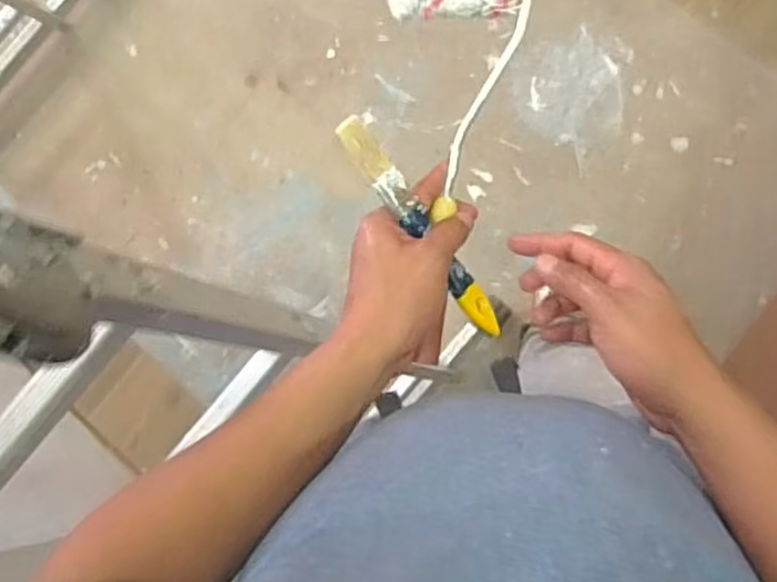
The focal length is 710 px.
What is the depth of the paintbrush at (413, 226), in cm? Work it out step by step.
Opposite edges: (344, 119), (501, 333)
True span across the view ≈ 18.4 cm
Span in the image = sqrt((501 - 344)^2 + (333 - 119)^2) = 265 px
Depth = focal length * true span / span in the image = 710 * 18.4 / 265 = 49.3 cm
